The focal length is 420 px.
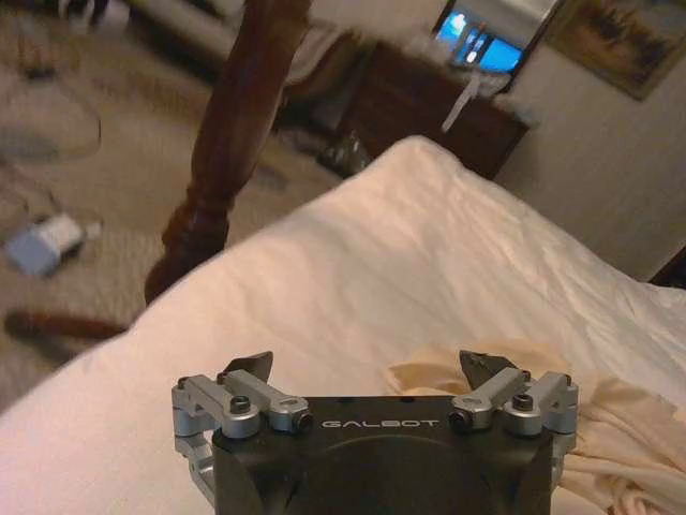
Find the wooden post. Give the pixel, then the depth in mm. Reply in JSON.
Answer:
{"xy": [232, 140], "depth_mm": 615}

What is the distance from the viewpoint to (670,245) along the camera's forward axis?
10.866 ft

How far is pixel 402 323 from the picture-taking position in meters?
0.451

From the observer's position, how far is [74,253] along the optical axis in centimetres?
117.9

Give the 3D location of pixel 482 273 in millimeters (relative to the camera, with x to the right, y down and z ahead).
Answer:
(223, 16, 686)

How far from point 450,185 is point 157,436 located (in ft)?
3.590

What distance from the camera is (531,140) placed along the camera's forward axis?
10.827 ft

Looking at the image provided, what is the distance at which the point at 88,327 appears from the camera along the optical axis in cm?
98.5

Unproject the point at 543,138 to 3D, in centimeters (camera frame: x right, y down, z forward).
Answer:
(154.9, -96.9, 327.6)

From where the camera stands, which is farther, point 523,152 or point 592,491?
point 523,152

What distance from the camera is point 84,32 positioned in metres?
2.799

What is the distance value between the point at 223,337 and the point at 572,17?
360.1cm

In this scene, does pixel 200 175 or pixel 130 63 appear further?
pixel 130 63

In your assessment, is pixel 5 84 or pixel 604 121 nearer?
pixel 5 84

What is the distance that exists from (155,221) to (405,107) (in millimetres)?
2065

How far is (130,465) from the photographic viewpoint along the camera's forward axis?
20.6 centimetres

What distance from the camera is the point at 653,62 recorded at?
292.3cm

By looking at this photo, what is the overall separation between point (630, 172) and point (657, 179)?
7.75 inches
